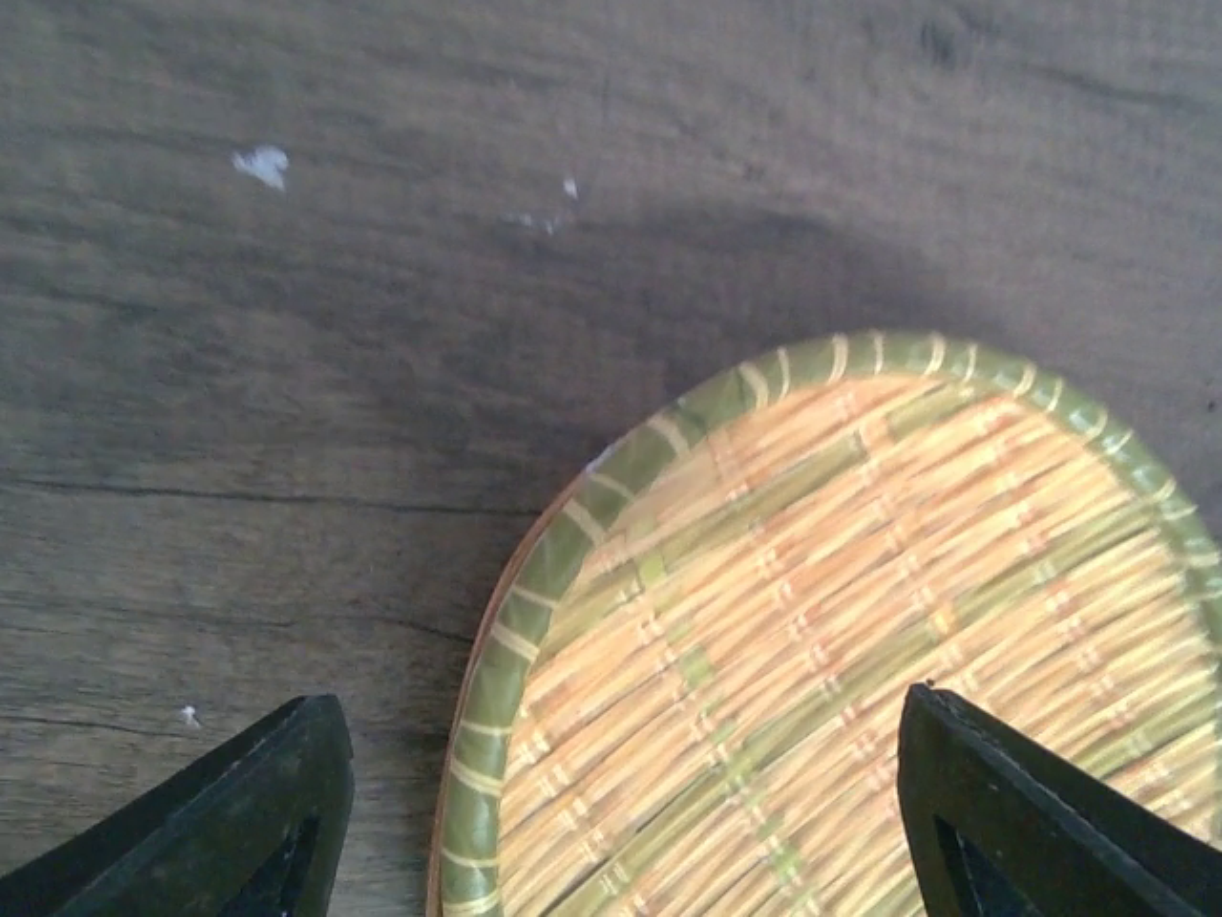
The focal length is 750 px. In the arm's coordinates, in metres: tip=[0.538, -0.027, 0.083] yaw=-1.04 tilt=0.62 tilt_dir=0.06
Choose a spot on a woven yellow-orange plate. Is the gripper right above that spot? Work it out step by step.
Woven yellow-orange plate: at (863, 516)
Going straight down, the gripper lands at: (561, 691)
Error right in the image ≈ 0.063 m
Error up in the image ≈ 0.030 m
Image right, in the arm's axes = (cos(yaw), sin(yaw)) = (cos(-1.04), sin(-1.04)) = (0.506, -0.862)
Image up, in the arm's axes = (-sin(yaw), cos(yaw)) = (0.862, 0.506)
Move = error right · image right + error up · image up = 0.063 · (0.506, -0.862) + 0.030 · (0.862, 0.506) = (0.058, -0.039) m
Target = tip + move = (0.538, -0.027) + (0.058, -0.039) = (0.596, -0.066) m
Length of the move = √(0.058² + (-0.039)²) = 0.070 m
Lined up (within 0.02 m)? 0.070 ≥ 0.02, so no
